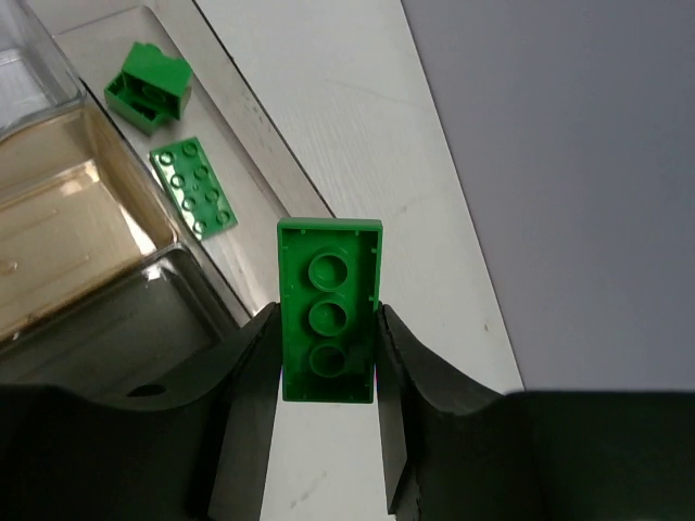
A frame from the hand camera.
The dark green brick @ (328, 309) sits 138 millimeters from the camera.
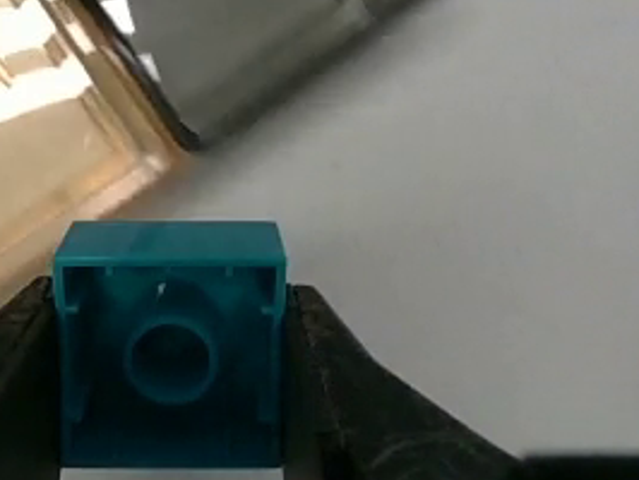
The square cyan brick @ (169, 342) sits 132 millimeters from the camera.
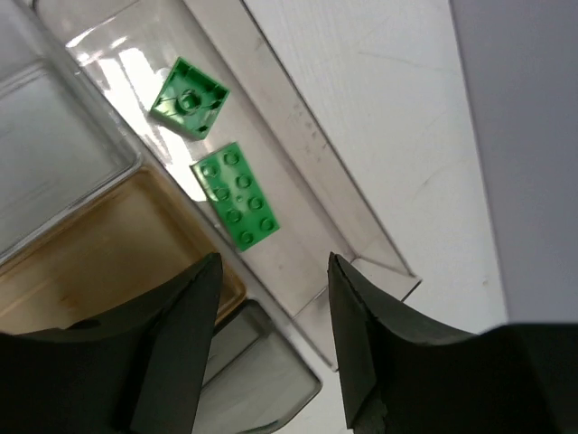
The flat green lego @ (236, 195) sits 220 millimeters from the camera.
